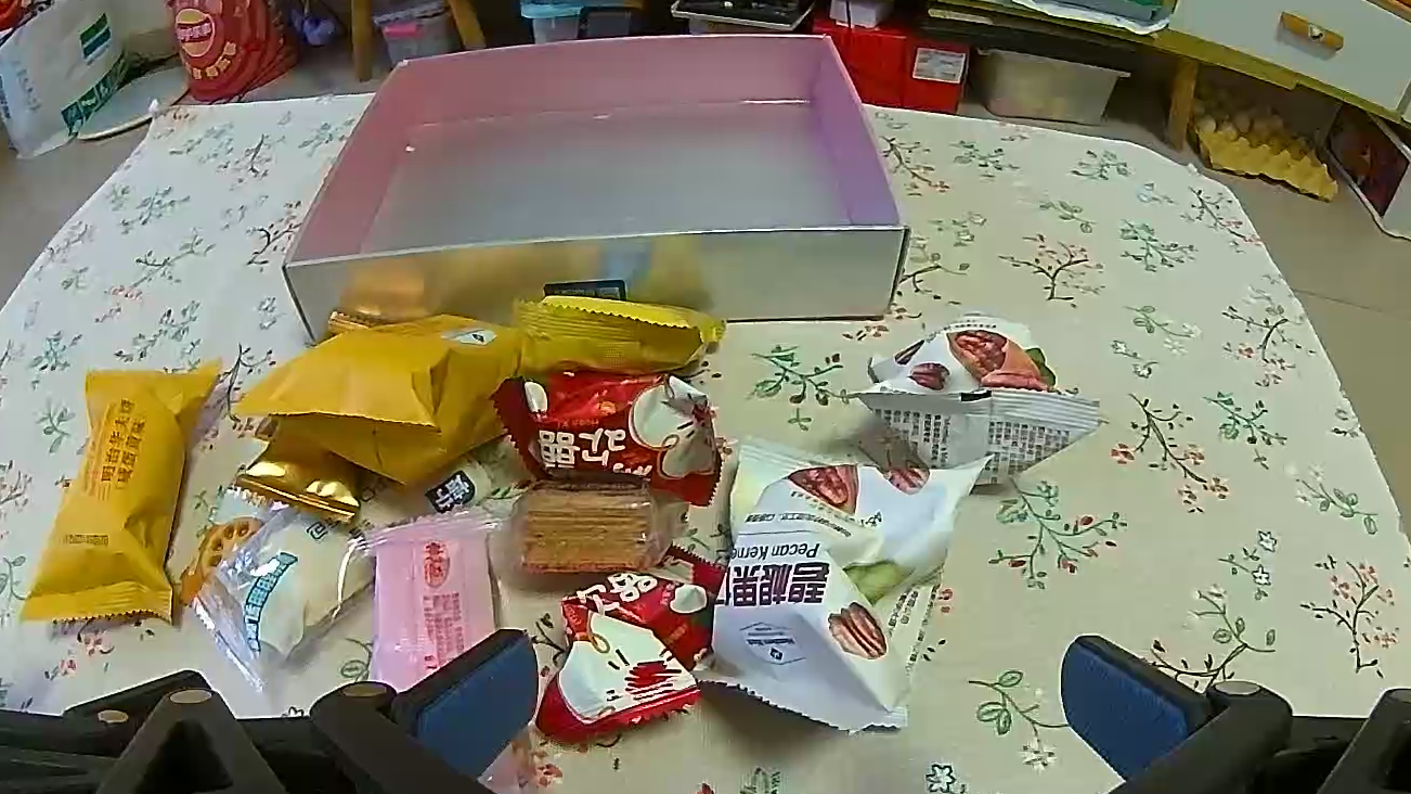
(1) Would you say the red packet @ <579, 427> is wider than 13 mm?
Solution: Yes.
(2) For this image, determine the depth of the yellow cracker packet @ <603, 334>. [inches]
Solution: 9.2
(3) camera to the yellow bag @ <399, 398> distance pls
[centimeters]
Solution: 19.7
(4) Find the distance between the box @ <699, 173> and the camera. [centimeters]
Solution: 39.1
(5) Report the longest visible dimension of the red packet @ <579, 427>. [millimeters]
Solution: 70
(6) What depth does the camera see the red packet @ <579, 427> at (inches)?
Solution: 9.1
